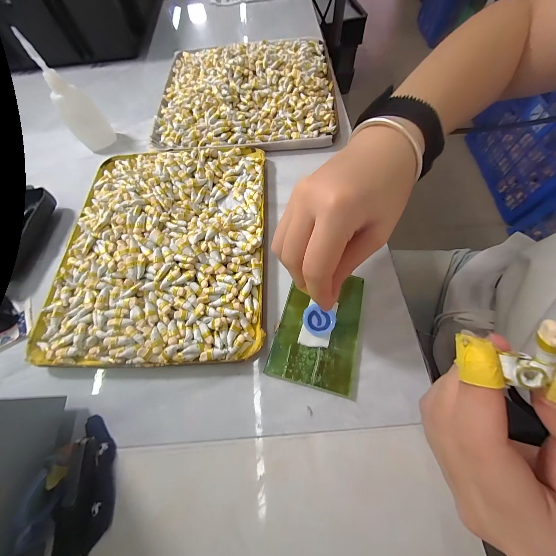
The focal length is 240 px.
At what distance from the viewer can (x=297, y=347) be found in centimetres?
20.0

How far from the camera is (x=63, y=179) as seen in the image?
319 mm

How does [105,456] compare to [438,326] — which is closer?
[105,456]

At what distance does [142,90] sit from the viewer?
14.78 inches

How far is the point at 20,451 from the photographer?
15.8 cm

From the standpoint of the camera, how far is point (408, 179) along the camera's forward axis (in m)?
0.153

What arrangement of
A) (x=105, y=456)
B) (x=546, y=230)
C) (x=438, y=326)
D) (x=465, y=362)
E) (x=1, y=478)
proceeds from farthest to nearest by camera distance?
(x=546, y=230), (x=438, y=326), (x=105, y=456), (x=1, y=478), (x=465, y=362)

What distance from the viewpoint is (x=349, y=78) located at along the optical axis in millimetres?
1464

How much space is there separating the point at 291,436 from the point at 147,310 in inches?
6.03

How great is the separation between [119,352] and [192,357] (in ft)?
0.198

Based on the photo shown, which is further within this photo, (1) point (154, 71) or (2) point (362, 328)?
(1) point (154, 71)

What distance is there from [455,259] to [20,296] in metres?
0.589

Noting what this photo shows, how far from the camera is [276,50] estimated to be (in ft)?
1.135

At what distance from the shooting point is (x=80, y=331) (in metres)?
0.202

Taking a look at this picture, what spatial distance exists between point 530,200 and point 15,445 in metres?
1.456

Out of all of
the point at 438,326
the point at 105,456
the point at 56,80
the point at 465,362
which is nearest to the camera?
the point at 465,362

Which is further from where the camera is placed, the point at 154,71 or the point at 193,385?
the point at 154,71

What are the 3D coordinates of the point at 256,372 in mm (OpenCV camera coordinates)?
(-18, 78, 196)

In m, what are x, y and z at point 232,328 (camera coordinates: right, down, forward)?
(-0.037, 0.042, 0.198)

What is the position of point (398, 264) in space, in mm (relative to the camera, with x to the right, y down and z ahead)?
(220, -24, 434)

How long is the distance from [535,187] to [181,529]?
4.840 ft

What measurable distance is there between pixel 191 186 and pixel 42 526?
0.954 ft

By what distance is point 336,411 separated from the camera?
18.2 centimetres
